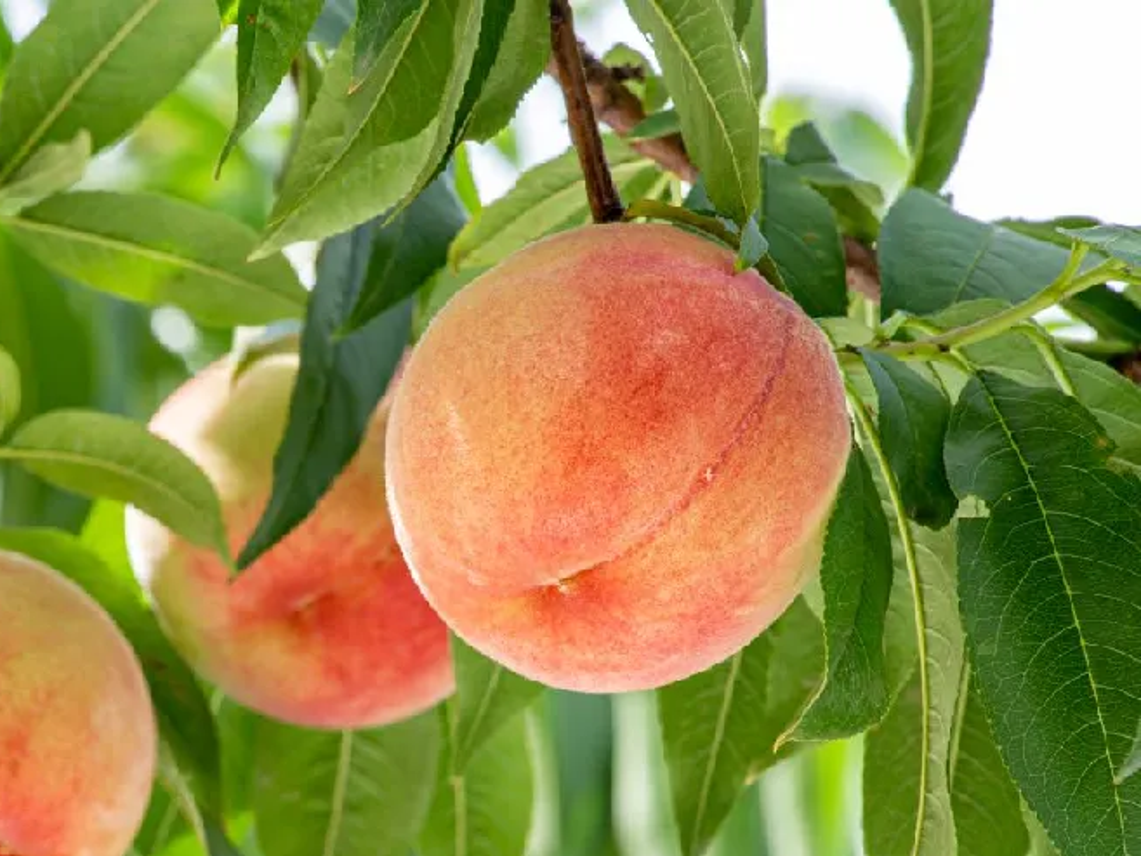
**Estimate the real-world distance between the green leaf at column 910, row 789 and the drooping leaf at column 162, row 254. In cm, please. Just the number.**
19.0

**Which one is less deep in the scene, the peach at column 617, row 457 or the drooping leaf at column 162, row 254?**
peach

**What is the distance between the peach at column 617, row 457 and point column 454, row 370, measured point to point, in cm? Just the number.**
3.0

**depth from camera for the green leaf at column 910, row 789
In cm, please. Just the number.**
52.7

